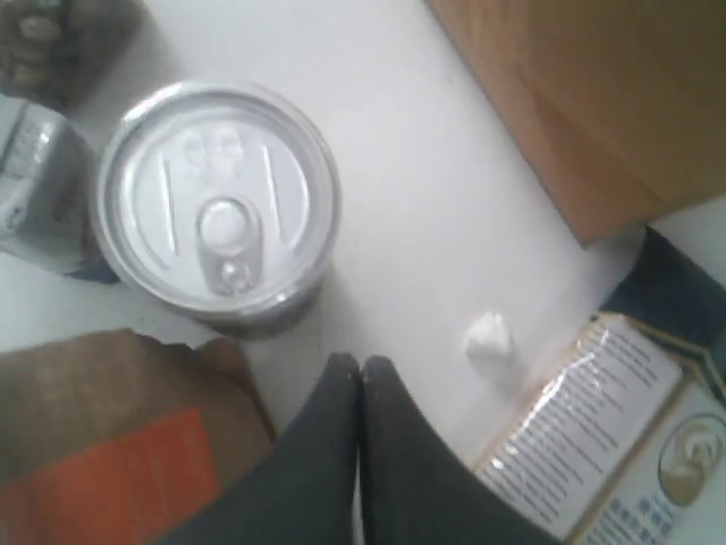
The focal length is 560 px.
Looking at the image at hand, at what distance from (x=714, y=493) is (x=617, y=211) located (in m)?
0.157

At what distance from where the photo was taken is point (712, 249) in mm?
318

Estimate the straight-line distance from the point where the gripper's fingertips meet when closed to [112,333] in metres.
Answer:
0.078

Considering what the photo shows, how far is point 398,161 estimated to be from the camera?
31.0cm

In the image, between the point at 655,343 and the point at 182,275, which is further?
the point at 655,343

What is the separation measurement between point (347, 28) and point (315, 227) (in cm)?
19.3

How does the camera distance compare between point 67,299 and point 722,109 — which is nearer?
point 722,109

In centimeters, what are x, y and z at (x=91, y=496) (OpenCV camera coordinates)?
(-6.3, 5.8, 13.2)

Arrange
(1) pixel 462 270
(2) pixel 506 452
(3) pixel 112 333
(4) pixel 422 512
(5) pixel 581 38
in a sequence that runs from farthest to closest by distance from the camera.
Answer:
(1) pixel 462 270 > (2) pixel 506 452 > (5) pixel 581 38 > (3) pixel 112 333 > (4) pixel 422 512

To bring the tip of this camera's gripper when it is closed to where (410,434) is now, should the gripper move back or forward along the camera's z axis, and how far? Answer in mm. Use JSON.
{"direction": "back", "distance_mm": 34}

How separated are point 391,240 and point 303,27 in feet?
0.438

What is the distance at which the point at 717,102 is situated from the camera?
0.602ft

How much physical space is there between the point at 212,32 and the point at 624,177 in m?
0.228

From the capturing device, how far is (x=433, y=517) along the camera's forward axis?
0.065 metres

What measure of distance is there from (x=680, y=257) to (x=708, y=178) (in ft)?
0.286

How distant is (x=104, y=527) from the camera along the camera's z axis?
13.3 centimetres

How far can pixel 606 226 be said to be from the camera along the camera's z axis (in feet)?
0.897

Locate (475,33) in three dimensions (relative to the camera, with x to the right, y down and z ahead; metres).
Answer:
(0.057, -0.108, 0.283)

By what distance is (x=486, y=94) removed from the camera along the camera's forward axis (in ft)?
1.032

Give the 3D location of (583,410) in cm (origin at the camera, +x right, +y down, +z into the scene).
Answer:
(10.4, 7.5, 26.3)

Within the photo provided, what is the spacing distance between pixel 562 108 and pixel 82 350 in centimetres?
20.7

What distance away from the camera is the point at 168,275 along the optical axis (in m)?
0.167

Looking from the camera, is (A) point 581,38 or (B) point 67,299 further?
(B) point 67,299

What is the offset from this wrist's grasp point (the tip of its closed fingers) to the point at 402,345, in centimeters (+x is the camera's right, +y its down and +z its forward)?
(2.1, 1.8, 16.8)

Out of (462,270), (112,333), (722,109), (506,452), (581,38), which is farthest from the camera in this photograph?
(462,270)

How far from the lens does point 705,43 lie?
0.172 metres

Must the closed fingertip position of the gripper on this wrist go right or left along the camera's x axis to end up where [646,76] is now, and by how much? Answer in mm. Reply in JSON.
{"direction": "right", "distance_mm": 100}
